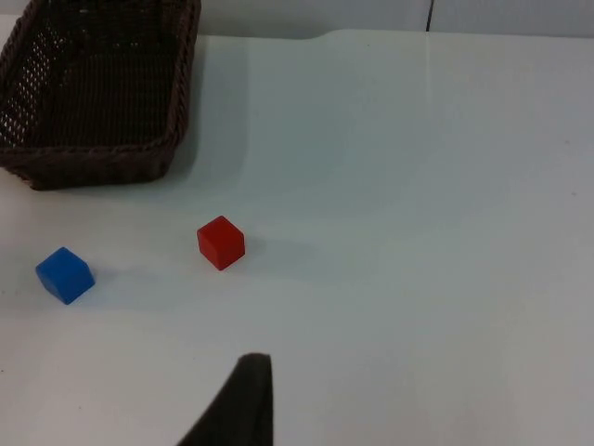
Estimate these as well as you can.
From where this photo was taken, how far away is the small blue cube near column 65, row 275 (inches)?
18.0 in
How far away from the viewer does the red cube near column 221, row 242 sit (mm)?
476 mm
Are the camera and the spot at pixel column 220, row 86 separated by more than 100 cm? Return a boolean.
false
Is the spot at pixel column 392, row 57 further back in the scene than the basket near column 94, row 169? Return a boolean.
true
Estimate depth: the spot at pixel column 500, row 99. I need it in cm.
64.6 cm
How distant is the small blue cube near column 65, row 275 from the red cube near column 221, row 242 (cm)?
12.6 cm
